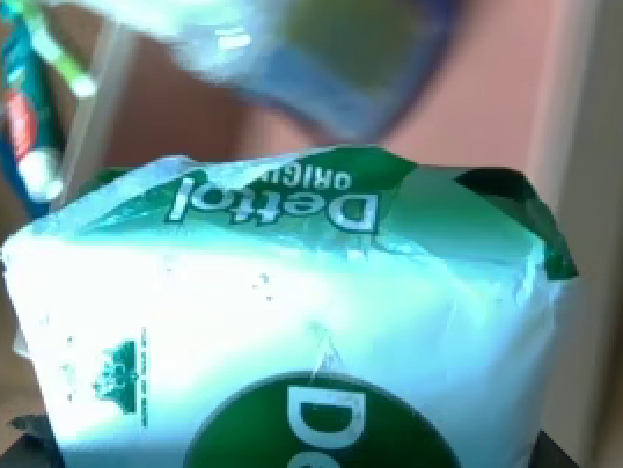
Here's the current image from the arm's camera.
depth gap the point at <415, 5> vs the point at <371, 339>:
21 cm.
the point at <399, 12> / the point at <339, 364> distance:
22 cm.
depth reading for the point at <459, 142>:
30 cm.
depth at the point at <591, 126>:
22 cm.
depth of the point at <399, 12>:
27 cm.
estimated 3D distance, the point at <591, 126> to the point at <392, 418>:
18 cm.
